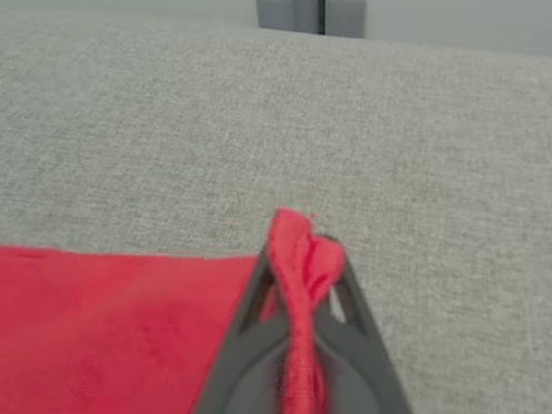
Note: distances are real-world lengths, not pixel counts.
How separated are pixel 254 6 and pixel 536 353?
49.0cm

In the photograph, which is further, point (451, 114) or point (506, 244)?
point (451, 114)

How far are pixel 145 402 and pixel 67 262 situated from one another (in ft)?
0.181

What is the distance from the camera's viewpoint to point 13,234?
0.179 meters

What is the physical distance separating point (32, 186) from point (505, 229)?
16.0cm

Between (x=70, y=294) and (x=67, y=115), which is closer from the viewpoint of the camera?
(x=70, y=294)

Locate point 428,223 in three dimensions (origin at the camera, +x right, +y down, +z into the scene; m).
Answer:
(0.049, 0.005, 0.173)

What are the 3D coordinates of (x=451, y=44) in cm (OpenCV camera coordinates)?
(17.2, -16.1, 53.0)

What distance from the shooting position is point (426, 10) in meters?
0.512

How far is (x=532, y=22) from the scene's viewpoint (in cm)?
48.9

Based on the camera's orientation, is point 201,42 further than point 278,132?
Yes

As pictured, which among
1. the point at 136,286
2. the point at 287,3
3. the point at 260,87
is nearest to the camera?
the point at 136,286

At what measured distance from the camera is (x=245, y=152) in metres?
0.201

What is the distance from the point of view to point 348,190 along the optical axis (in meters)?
0.185

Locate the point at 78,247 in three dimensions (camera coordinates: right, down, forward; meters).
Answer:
(-0.062, 0.013, 0.174)

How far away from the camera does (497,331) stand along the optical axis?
0.477ft

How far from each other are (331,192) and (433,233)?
0.121ft

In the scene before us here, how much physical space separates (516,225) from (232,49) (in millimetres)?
153

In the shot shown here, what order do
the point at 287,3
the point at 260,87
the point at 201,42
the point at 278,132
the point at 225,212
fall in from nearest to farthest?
the point at 225,212 → the point at 278,132 → the point at 260,87 → the point at 201,42 → the point at 287,3

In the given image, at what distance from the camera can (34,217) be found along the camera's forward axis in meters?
0.184

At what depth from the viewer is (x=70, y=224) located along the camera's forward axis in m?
0.181

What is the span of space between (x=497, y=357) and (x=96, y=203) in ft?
0.441

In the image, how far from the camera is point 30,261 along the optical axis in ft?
0.549
